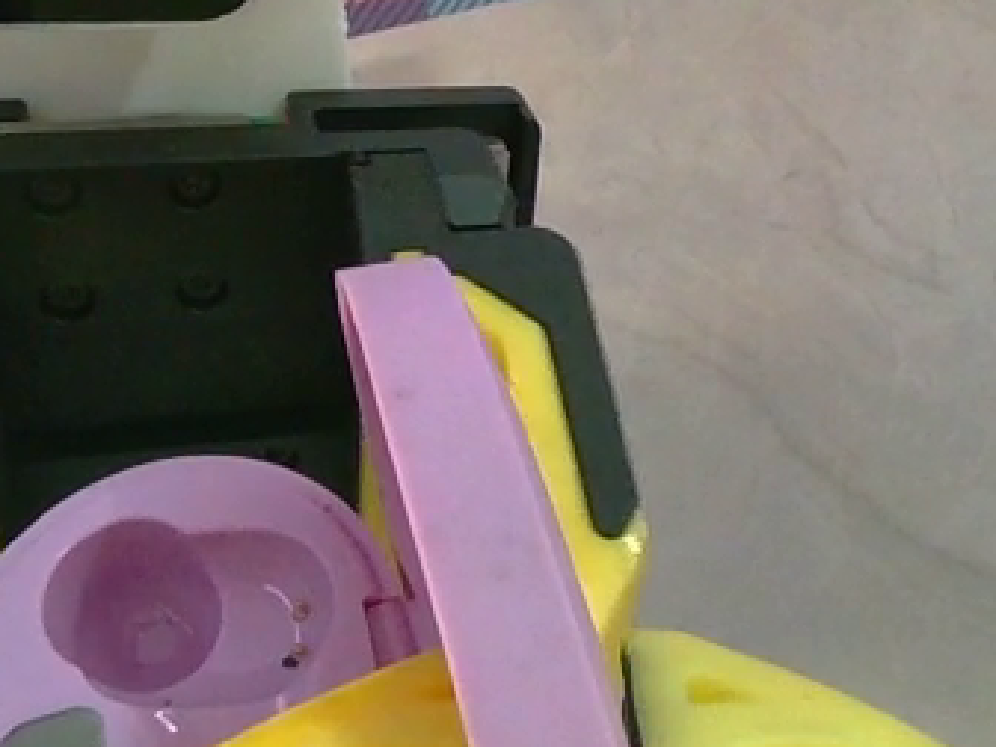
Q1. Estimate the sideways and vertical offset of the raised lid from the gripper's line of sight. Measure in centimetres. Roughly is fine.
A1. 1 centimetre to the left, 3 centimetres up.

